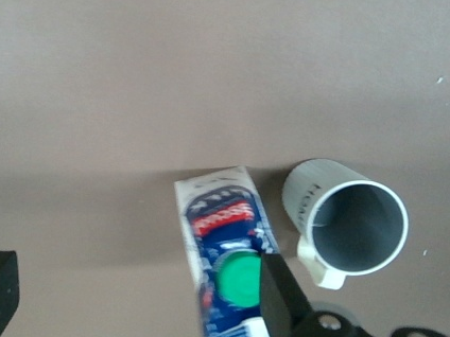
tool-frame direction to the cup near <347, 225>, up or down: down
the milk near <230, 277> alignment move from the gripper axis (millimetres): 50 right, then 37 down
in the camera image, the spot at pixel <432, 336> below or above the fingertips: below
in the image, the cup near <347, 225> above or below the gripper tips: above
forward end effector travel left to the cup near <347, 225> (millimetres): 242
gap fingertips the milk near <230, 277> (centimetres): 9.9
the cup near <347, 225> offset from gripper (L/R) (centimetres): 19.3 right
